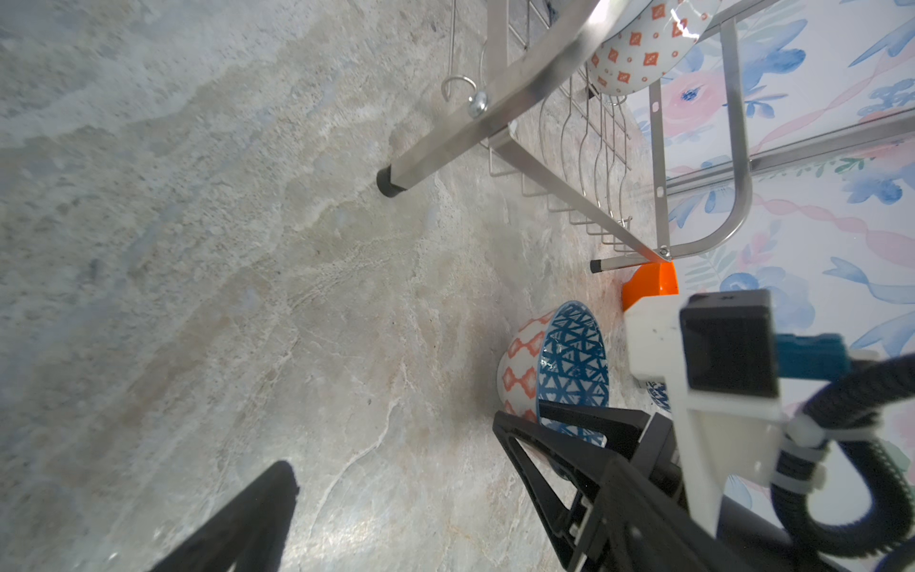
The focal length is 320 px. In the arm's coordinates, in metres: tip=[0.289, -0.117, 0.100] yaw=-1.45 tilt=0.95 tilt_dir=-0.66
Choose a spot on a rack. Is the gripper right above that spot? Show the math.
Rack: at (544, 78)
Where the gripper would land: (326, 421)
Gap right in the picture ~ 0.024 m
Gap up in the picture ~ 0.122 m
Picture right, in the arm's axes = (cos(yaw), sin(yaw)) = (cos(-1.45), sin(-1.45)) = (0.121, -0.993)
Picture up, in the arm's axes = (-sin(yaw), cos(yaw)) = (0.993, 0.121)
Move = gap right * picture right + gap up * picture up = 0.024 * (0.121, -0.993) + 0.122 * (0.993, 0.121) = (0.124, -0.009) m
Goal = tip + move = (0.289, -0.117) + (0.124, -0.009) = (0.413, -0.126) m
Distance to move = sqrt(0.124**2 + (-0.009)**2) = 0.124 m
Lined up (within 0.02 m)? 0.124 >= 0.02, so no
